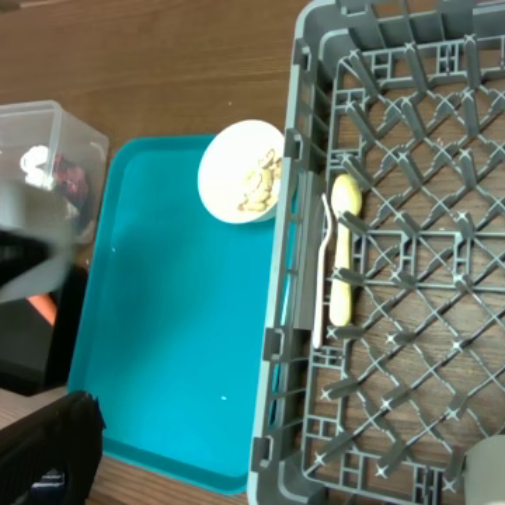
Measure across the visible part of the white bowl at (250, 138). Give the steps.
Actual size ≈ 12.2 cm
Opposite edges: (233, 223), (245, 120)
Size in the image = √((245 - 233)² + (223 - 120)²) = 104 px
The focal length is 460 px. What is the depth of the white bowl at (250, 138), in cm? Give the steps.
Distance from the camera = focal length · actual size / size in the image = 460 · 12.2 / 104 = 54.0 cm
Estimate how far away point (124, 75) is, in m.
0.69
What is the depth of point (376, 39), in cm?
48.4
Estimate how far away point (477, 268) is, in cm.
43.2
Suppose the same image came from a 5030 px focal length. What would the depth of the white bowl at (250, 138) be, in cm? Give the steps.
Distance from the camera = focal length · actual size / size in the image = 5030 · 12.2 / 104 = 590.1 cm
